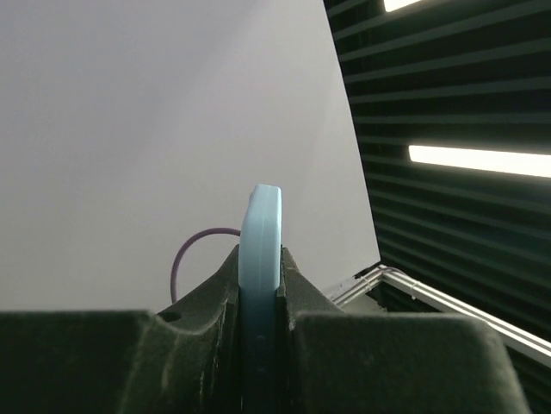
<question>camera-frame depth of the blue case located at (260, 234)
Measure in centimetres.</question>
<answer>10.4 centimetres</answer>
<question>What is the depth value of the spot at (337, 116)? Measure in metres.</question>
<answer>0.846 metres</answer>
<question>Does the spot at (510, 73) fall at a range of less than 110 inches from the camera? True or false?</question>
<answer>true</answer>
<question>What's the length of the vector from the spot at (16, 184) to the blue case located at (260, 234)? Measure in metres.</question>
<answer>0.659 metres</answer>
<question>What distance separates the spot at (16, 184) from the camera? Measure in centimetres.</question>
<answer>58.2 centimetres</answer>
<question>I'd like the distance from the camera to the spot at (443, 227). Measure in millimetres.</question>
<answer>2350 millimetres</answer>
